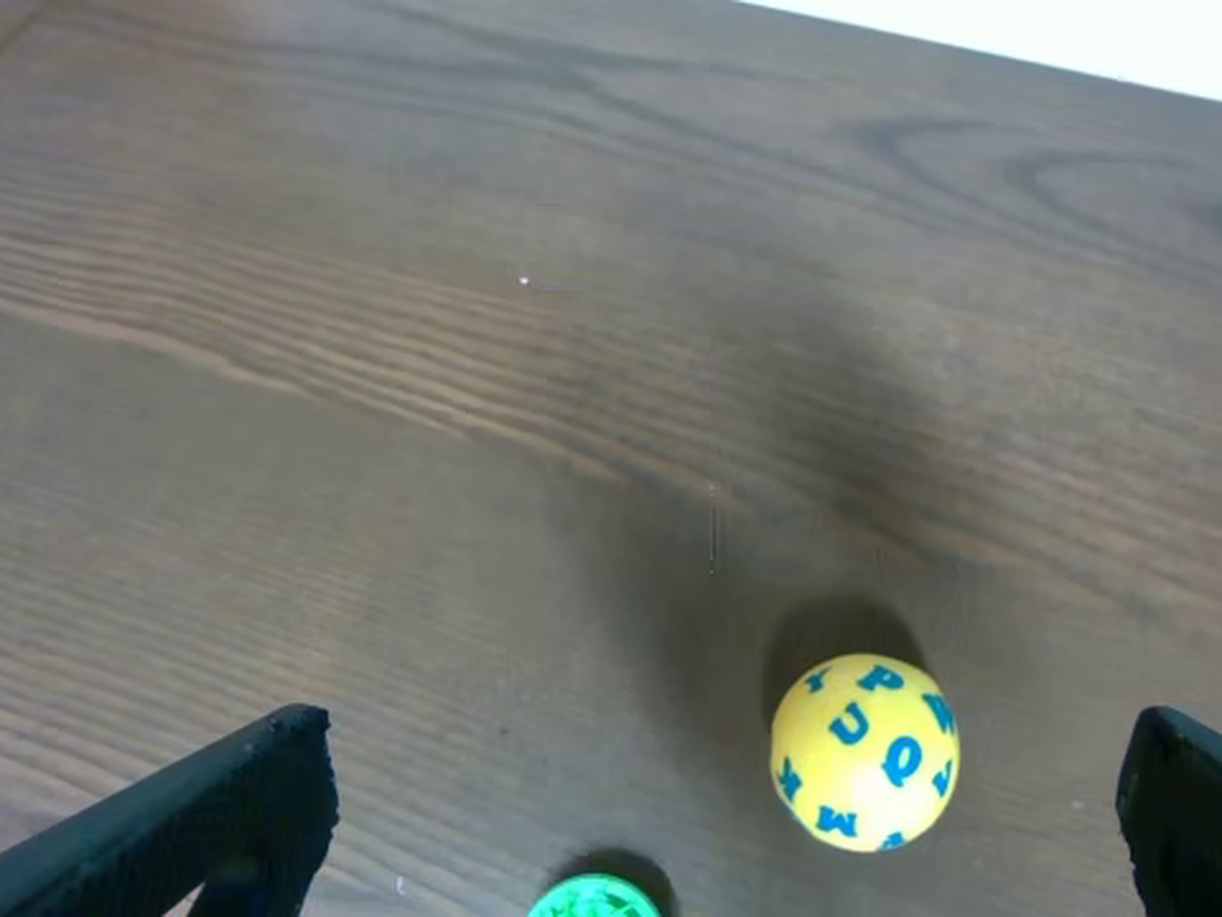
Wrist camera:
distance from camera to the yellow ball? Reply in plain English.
The range from the camera to the yellow ball is 26.3 centimetres.

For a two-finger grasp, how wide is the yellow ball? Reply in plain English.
A gripper closing on the yellow ball needs an opening of about 6.1 centimetres.

